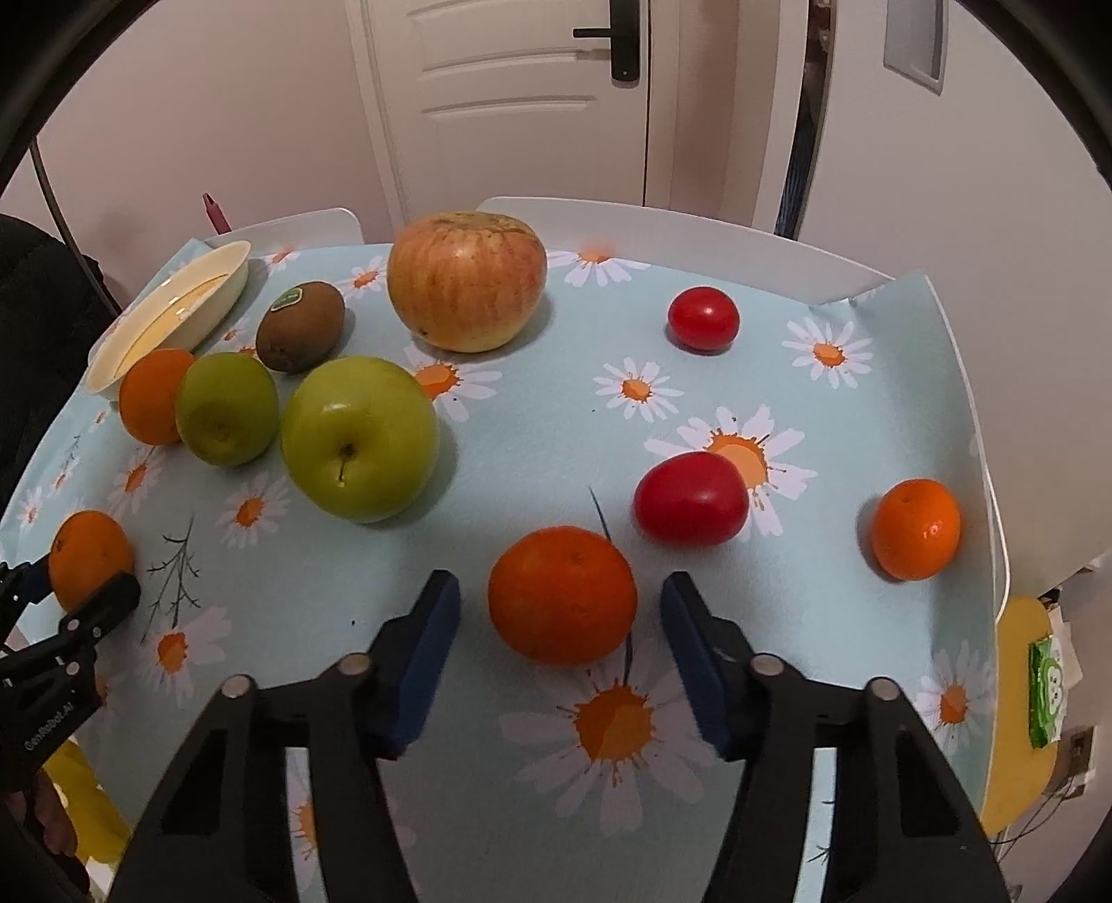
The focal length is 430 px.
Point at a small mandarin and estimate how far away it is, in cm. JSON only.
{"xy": [561, 594], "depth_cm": 9.5}
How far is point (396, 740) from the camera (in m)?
0.062
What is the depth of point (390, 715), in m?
0.065
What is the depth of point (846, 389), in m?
0.169
